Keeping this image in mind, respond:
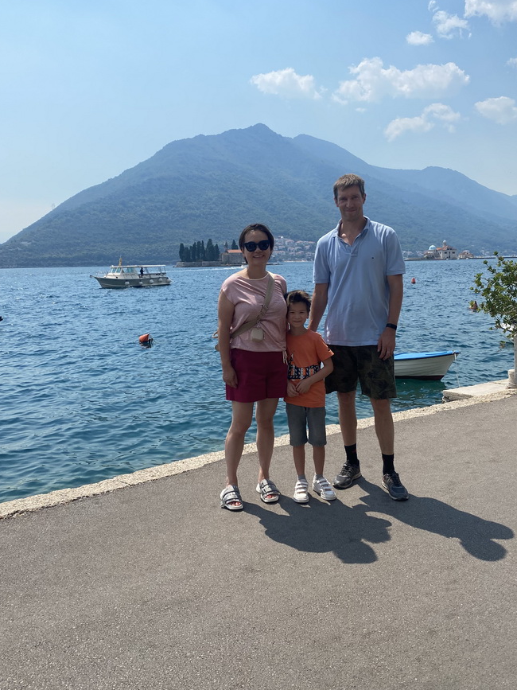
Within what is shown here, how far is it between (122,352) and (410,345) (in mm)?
12124

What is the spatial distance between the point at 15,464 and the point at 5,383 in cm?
902

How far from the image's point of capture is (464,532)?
354 cm

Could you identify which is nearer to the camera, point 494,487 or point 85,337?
point 494,487

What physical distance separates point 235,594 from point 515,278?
262 inches

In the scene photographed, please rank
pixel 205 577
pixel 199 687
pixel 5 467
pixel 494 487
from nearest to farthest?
pixel 199 687 < pixel 205 577 < pixel 494 487 < pixel 5 467

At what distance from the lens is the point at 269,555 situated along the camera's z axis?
3367mm

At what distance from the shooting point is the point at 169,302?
58.8 m

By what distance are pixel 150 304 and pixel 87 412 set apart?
44.0 metres

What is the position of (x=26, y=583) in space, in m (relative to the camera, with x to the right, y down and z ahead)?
(-1.25, 1.29, 3.12)

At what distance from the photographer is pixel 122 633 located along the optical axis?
2.65 m

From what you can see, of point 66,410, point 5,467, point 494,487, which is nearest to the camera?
point 494,487

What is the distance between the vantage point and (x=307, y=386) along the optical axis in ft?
14.0

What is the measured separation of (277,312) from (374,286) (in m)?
0.75

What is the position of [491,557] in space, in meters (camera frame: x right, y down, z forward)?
(1.29, 1.18, 3.23)

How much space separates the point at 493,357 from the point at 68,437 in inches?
573

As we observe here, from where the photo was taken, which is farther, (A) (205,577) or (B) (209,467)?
(B) (209,467)

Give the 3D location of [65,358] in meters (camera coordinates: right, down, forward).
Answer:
(-7.74, 0.54, 22.92)

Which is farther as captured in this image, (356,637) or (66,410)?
(66,410)

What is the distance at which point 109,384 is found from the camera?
658 inches

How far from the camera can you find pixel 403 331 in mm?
28925

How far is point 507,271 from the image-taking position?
8094 millimetres

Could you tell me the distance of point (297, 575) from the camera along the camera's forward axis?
312 centimetres
